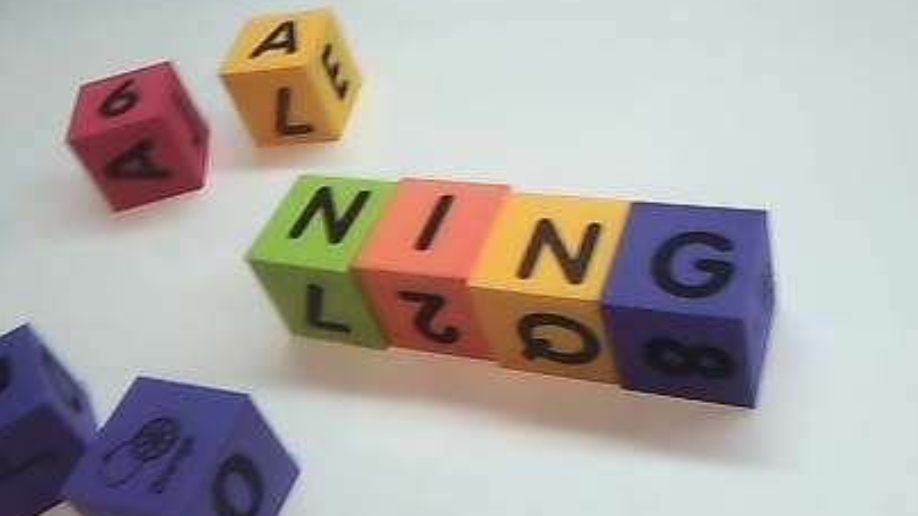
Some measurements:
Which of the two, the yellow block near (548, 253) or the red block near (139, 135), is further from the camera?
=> red block
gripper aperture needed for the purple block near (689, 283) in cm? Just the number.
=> 6.4
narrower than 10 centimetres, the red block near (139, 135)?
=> Yes
